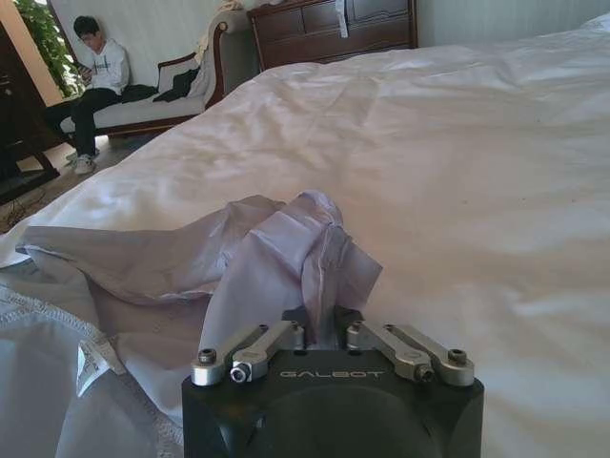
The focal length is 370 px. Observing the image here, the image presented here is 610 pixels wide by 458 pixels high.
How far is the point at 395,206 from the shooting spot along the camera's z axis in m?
0.396

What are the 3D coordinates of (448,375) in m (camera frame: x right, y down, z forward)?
(0.048, 0.047, 0.121)

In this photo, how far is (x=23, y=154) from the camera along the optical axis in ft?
11.374

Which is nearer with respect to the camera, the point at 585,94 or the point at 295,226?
the point at 295,226

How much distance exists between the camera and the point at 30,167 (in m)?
3.408

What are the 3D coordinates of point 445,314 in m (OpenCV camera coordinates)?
(0.101, 0.058, 0.261)

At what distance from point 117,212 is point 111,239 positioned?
0.154 metres

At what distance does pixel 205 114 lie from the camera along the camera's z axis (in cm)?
98.4

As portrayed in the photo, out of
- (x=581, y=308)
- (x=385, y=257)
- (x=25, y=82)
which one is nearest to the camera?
(x=581, y=308)

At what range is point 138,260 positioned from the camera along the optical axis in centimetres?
34.5

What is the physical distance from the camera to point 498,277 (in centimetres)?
27.9

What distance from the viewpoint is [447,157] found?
0.456 m

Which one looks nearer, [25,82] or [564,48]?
[564,48]

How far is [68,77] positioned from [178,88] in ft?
9.747

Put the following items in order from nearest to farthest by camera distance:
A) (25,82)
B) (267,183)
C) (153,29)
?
(267,183)
(153,29)
(25,82)

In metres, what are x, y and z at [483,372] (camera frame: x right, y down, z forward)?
(0.107, 0.082, 0.217)

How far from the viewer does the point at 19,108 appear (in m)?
3.194

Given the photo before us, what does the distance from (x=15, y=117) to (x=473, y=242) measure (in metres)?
3.813

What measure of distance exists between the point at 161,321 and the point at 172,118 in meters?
3.070

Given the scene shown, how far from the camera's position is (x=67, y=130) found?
3369 mm

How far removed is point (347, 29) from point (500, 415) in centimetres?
280.1

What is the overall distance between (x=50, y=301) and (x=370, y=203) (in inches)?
11.98

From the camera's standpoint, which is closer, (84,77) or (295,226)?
(295,226)
